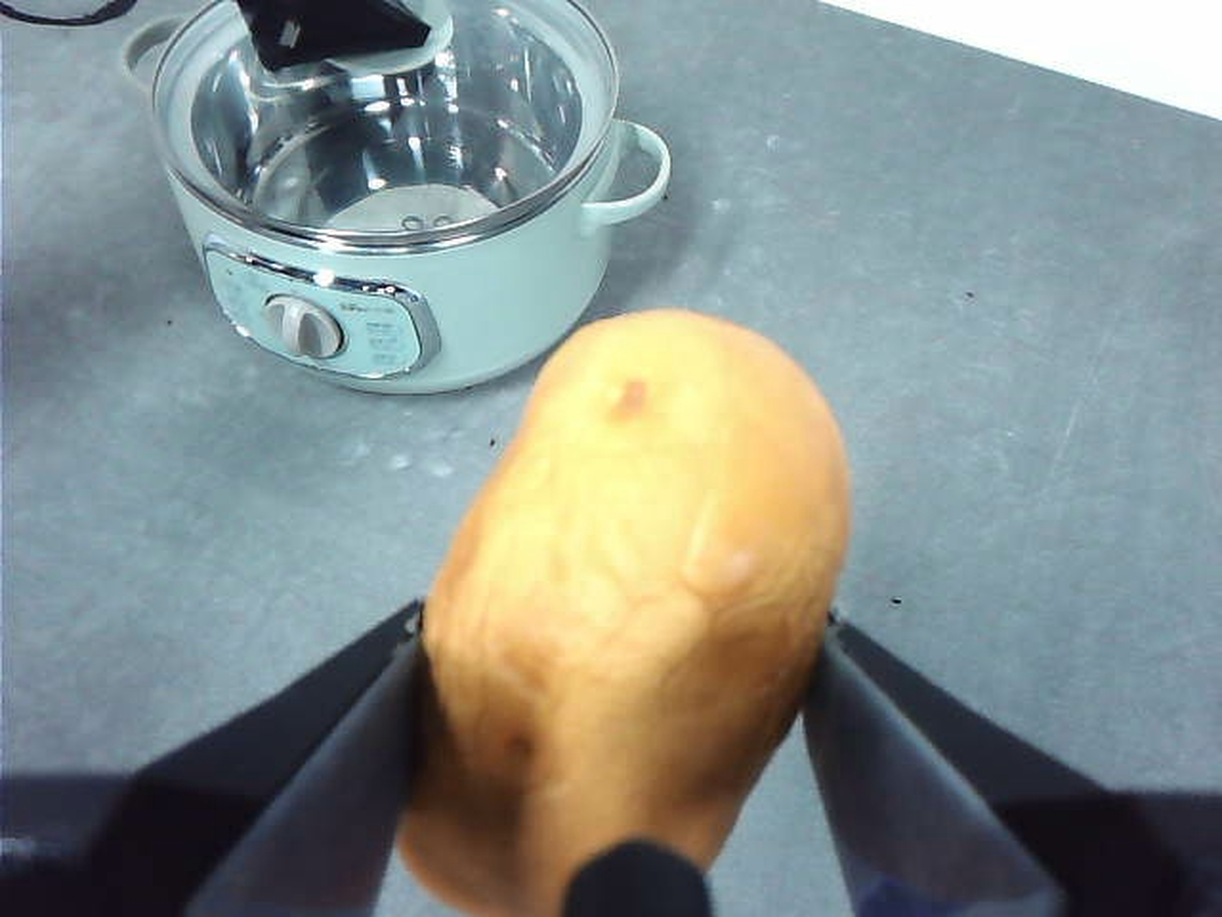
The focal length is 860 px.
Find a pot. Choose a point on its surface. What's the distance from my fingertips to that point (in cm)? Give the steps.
Where the fingertips would meet: at (625, 621), depth ≈ 13.4 cm
Pot: at (476, 323), depth ≈ 45.3 cm
Forward = object depth − fingertip depth = 45.3 − 13.4 = 31.9 cm
Right of the fingertips ≈ -7.9 cm
Down from the fingertips ≈ -9.5 cm
Distance = √(forward² + right² + down²) = √(31.9² + (-7.9)² + (-9.5)²) = 34.2 cm
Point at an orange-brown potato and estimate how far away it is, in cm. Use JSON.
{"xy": [642, 612], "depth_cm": 9.2}
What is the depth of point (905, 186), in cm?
65.1
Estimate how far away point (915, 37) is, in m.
0.75
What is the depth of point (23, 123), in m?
0.60
